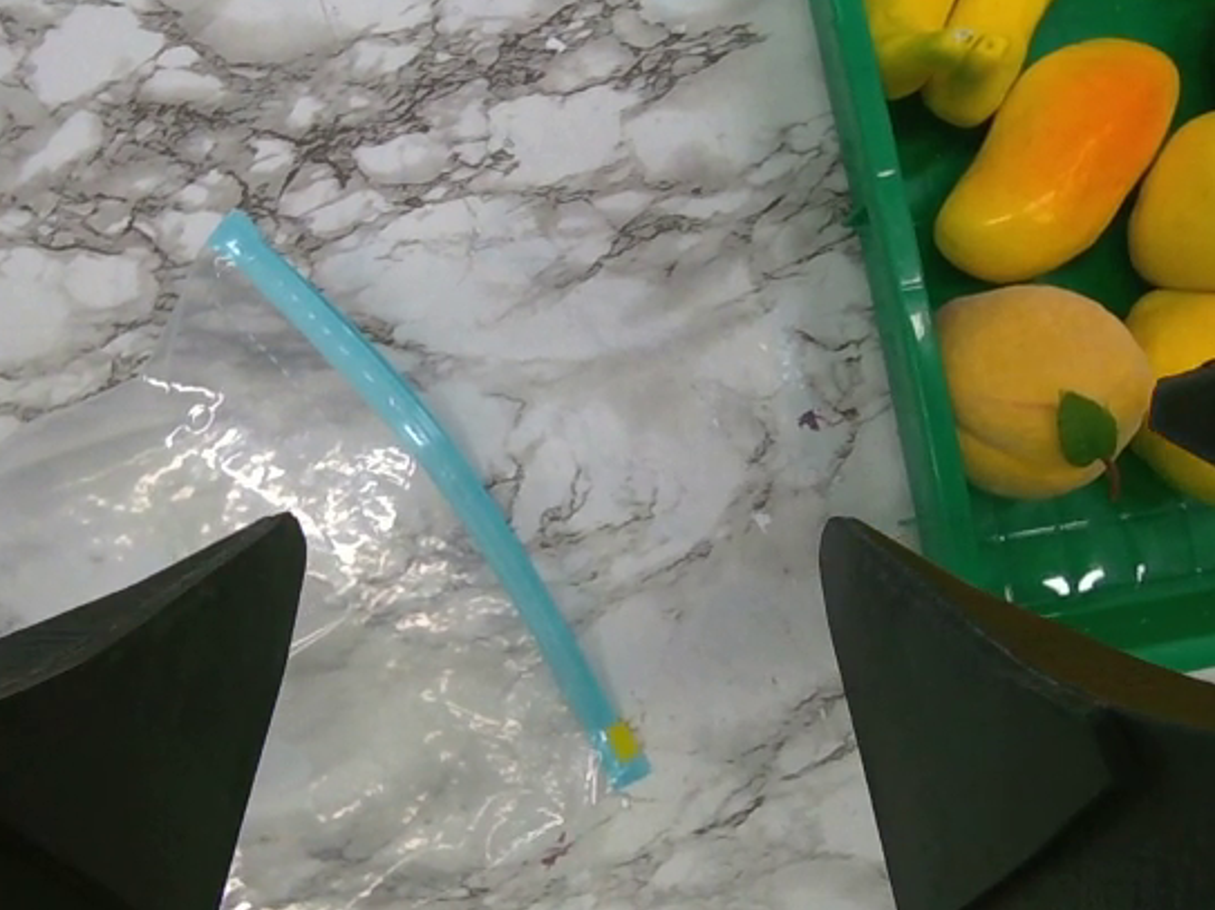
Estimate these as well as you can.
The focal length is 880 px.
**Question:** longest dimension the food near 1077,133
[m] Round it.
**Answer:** 0.11m

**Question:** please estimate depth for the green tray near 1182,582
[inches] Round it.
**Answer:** 14in

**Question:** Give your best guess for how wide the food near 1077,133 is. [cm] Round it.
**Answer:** 6cm

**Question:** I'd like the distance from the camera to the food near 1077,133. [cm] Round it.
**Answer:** 32cm

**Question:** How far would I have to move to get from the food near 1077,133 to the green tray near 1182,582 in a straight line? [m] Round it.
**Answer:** 0.18m

